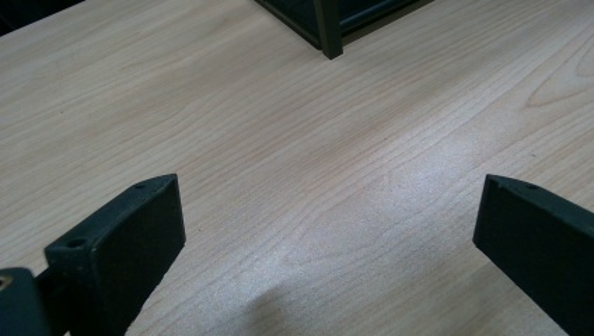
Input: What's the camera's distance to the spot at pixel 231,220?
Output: approximately 14.6 cm
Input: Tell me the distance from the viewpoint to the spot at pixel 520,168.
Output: approximately 13.0 cm
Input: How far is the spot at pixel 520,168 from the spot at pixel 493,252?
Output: approximately 7.1 cm
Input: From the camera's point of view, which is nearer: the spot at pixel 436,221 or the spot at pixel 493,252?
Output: the spot at pixel 493,252
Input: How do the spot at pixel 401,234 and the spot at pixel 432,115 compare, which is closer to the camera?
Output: the spot at pixel 401,234
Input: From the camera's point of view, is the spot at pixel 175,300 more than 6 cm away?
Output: yes
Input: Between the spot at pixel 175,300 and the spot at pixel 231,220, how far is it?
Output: approximately 4.1 cm
